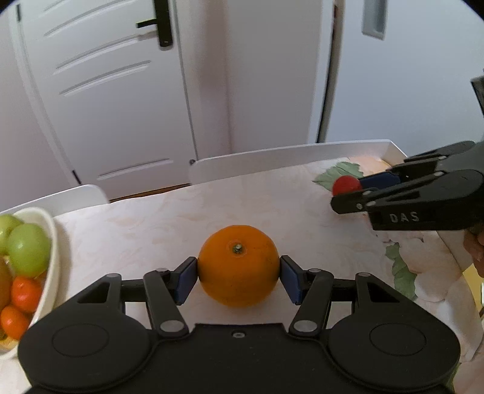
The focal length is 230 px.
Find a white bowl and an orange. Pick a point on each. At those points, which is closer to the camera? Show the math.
White bowl: pixel (53, 261), depth ≈ 15.5 cm
Orange: pixel (239, 266), depth ≈ 13.1 cm
Compare the depths: 13.1 < 15.5
Closer: orange
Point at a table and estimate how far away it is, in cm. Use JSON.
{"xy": [169, 224], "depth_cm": 22.3}
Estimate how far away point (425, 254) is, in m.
0.183
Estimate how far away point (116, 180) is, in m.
1.225
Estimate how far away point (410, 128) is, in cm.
35.5
